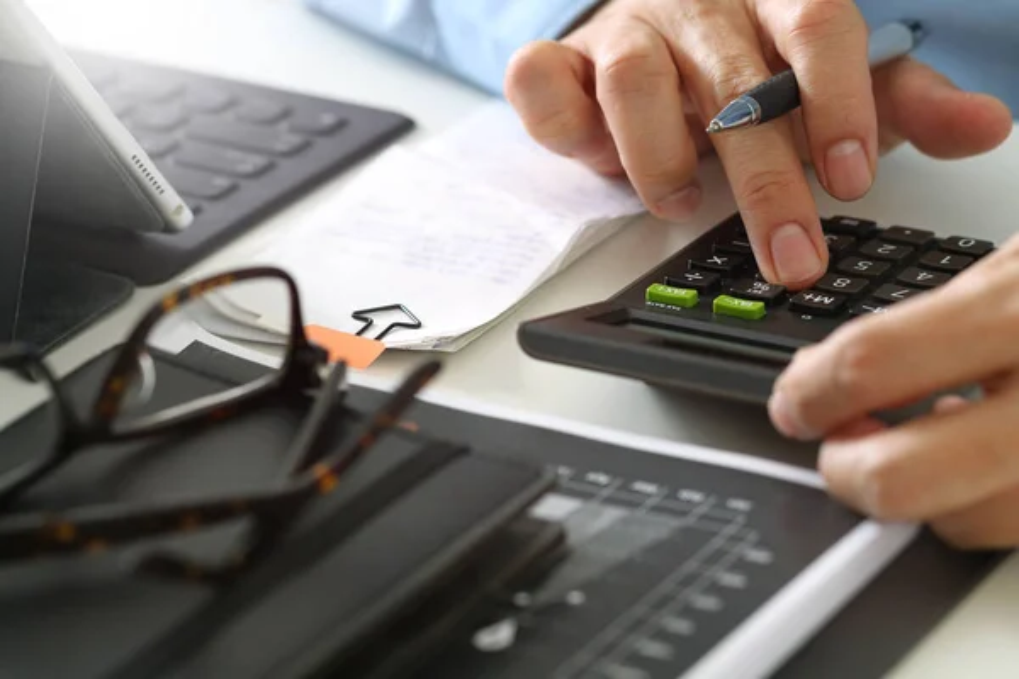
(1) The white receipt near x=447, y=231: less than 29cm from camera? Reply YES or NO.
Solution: NO
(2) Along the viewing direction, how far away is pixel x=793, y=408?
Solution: 47.0cm
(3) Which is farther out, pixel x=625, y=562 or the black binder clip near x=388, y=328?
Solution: the black binder clip near x=388, y=328
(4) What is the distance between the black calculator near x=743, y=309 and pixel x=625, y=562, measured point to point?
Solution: 9.7cm
